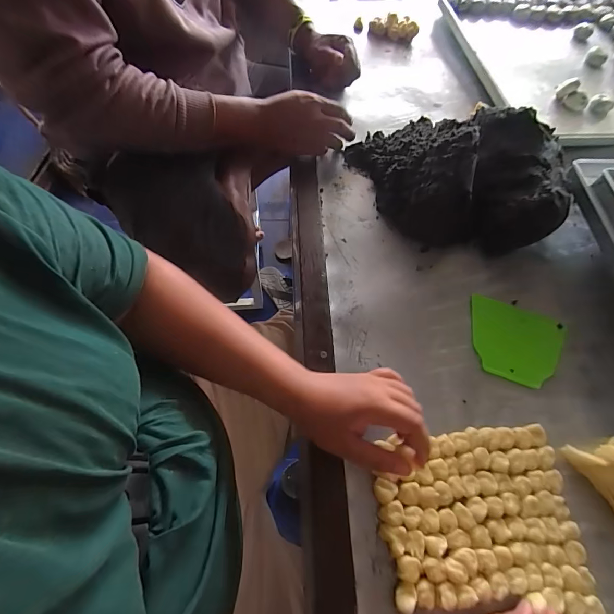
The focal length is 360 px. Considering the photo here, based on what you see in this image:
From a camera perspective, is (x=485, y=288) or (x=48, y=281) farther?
(x=485, y=288)

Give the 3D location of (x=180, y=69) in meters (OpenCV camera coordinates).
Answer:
(-0.206, -0.387, 0.585)

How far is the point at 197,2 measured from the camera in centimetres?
55.6

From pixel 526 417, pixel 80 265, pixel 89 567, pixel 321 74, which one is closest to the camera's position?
pixel 89 567

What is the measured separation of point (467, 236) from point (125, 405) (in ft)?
1.56

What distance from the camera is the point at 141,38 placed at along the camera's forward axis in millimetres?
516

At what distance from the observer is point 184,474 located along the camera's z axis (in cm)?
30.3

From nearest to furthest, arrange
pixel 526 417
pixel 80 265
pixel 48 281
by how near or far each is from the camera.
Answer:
pixel 48 281, pixel 80 265, pixel 526 417

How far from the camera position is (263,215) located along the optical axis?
1363 millimetres

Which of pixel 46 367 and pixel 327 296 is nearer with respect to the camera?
pixel 46 367

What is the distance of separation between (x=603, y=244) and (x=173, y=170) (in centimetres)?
69.2

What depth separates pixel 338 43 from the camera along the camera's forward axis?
609 mm

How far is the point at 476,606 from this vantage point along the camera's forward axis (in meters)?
0.33

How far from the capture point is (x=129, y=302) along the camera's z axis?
1.076ft

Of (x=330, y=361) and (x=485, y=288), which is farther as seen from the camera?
(x=485, y=288)

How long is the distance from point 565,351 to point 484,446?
0.584ft

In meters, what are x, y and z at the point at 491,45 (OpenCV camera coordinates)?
(0.412, -0.586, 0.804)

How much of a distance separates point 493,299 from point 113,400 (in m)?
0.46

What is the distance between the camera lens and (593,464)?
15.16 inches

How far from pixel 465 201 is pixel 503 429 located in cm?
28.8

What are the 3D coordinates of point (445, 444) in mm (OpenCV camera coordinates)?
(153, 152, 395)

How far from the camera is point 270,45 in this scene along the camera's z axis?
762mm

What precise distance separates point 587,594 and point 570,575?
0.061ft
